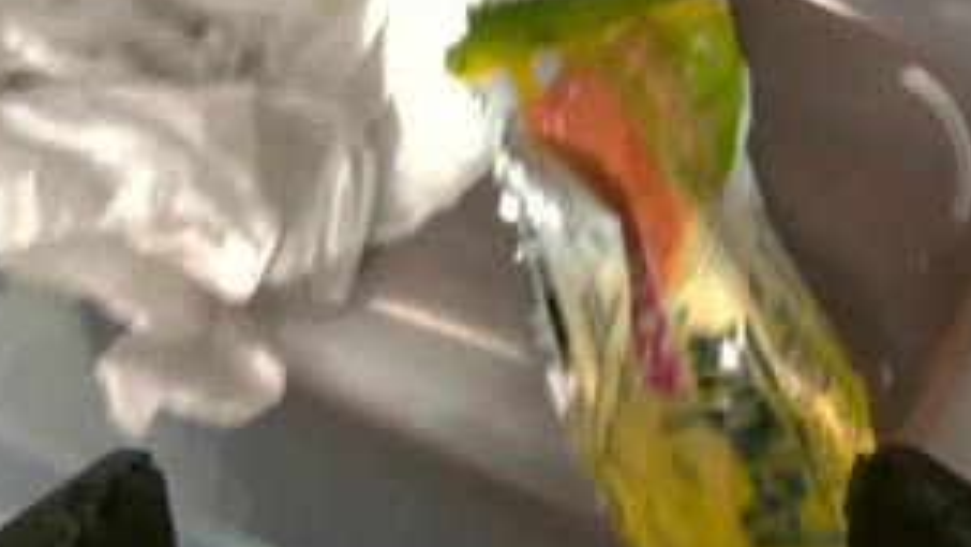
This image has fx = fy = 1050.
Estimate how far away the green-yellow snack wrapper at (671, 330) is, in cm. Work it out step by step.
Actual size ≈ 4.6 cm
Edges: (553, 371), (802, 285)
Size in pixels = √((802 - 553)² + (371 - 285)²) = 263 px
Depth = focal length × actual size / size in pixels = 1050 × 4.6 / 263 = 18.4 cm
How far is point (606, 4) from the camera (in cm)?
17.9
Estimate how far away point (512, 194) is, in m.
0.183
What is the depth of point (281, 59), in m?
0.177
